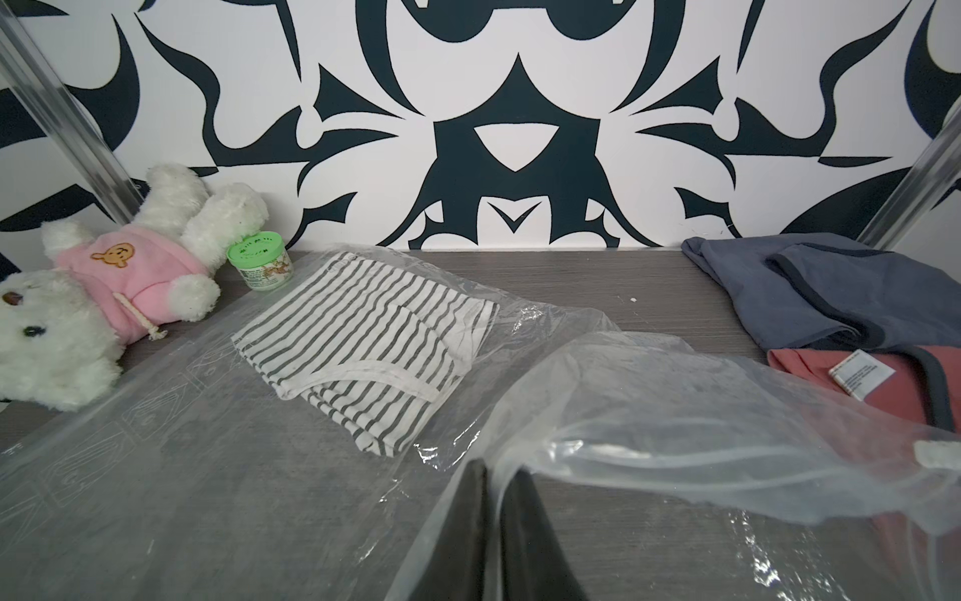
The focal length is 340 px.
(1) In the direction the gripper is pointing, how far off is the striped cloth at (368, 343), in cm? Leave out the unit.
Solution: 26.9
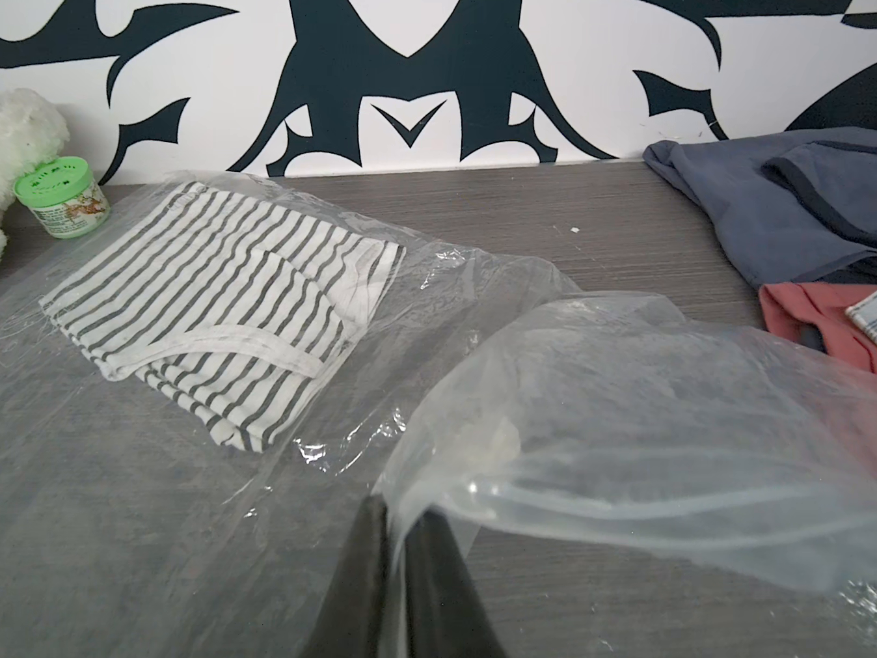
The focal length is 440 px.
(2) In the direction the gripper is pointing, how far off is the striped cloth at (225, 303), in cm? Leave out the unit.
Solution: 26.3
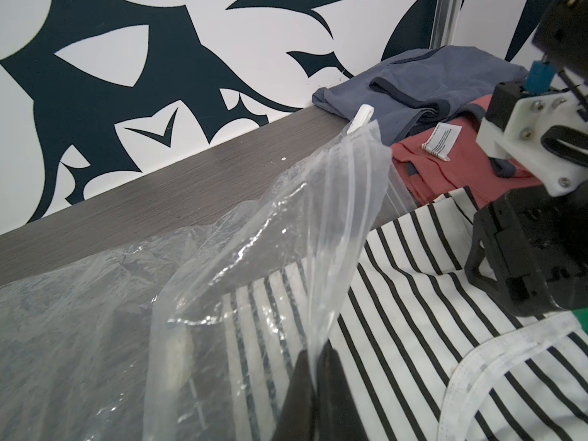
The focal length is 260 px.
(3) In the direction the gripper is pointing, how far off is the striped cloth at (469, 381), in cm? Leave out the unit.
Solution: 5.4
